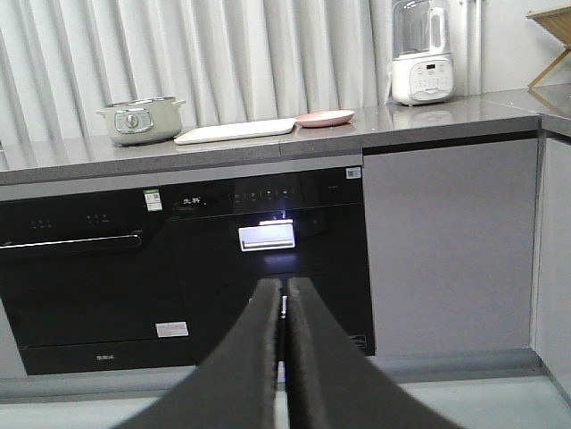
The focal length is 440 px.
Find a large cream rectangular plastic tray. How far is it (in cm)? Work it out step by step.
Location: (259, 129)
Edge pixels: (175, 137), (293, 125)
Apparent size = √((293 - 175)² + (137 - 125)²) = 119 px
Real size ≈ 38.3 cm
Depth = focal length · real size / apparent size = 440 · 38.3 / 119 = 141.6 cm
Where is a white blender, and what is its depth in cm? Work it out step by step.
Location: (423, 76)
Edge pixels: (393, 52), (451, 52)
Apparent size = 451 - 393 = 58 px
Real size ≈ 22.4 cm
Depth = focal length · real size / apparent size = 440 · 22.4 / 58 = 169.9 cm
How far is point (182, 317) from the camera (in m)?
1.43
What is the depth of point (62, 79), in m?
1.87
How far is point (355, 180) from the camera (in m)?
1.25
